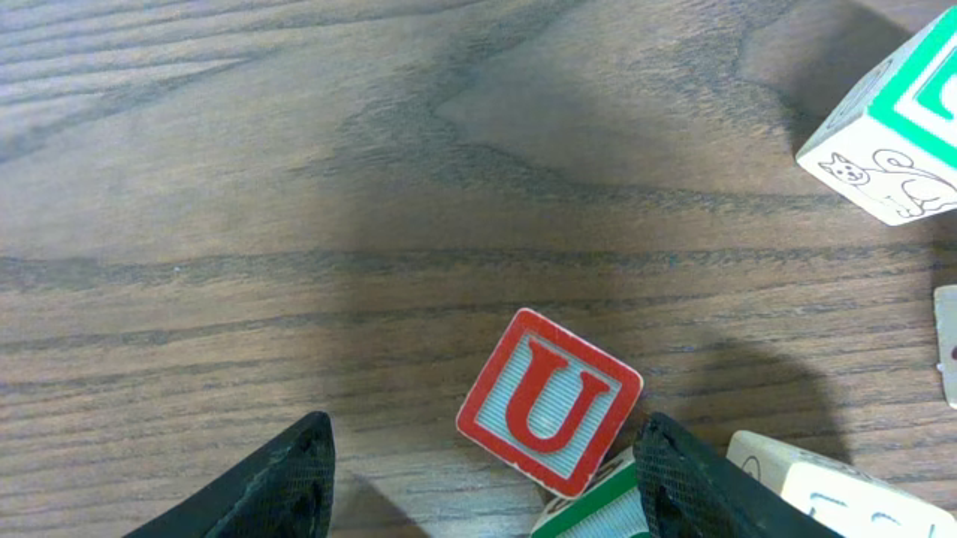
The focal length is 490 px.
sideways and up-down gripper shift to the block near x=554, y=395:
16 mm to the right and 4 mm up
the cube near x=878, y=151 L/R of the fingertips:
right
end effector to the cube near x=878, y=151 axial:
36 mm
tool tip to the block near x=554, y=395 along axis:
9 mm
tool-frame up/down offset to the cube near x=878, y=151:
49 mm up
